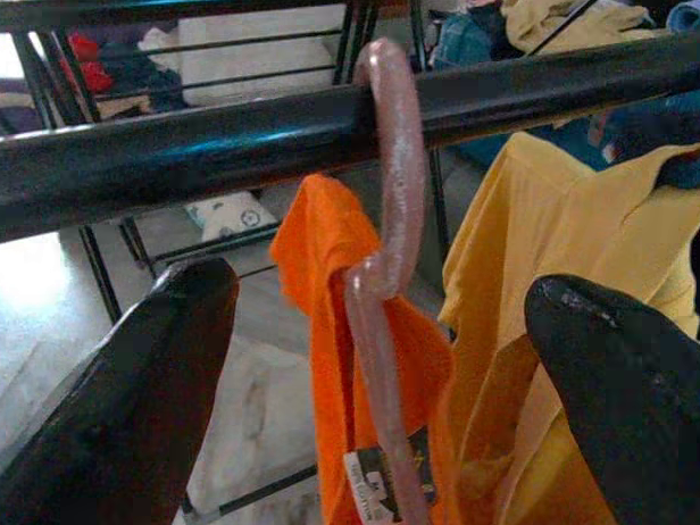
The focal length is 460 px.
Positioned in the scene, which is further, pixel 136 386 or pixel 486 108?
pixel 486 108

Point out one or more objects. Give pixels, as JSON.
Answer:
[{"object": "translucent pink hanger", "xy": [386, 284]}]

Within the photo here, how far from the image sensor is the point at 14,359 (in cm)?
110.9

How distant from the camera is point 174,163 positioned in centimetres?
8.9

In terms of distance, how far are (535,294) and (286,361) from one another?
99.7 cm

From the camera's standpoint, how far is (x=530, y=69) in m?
0.12

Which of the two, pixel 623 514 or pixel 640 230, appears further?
pixel 640 230

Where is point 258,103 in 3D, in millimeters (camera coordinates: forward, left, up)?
(97, 19, 33)

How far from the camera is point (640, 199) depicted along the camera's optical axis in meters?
0.19

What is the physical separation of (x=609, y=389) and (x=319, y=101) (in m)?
0.07

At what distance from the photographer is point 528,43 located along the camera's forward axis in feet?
2.49

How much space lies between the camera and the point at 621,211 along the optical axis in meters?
0.20

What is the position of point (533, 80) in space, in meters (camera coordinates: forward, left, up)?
(0.120, -0.048, 0.048)

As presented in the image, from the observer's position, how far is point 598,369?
74mm

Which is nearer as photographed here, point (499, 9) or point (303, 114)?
point (303, 114)

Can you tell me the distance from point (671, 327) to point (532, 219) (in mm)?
237

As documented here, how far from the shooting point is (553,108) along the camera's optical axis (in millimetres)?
124

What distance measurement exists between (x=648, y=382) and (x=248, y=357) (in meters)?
1.05
